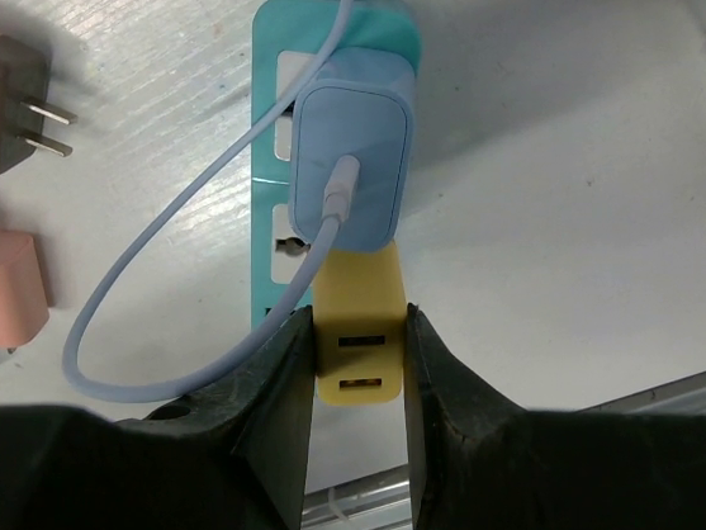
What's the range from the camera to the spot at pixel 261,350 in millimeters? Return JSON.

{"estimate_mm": 111}

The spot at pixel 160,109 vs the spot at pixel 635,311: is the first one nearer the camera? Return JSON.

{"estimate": true}

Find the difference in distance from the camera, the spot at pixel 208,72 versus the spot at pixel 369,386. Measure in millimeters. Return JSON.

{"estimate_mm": 86}

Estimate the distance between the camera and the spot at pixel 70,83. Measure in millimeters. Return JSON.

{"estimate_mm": 178}

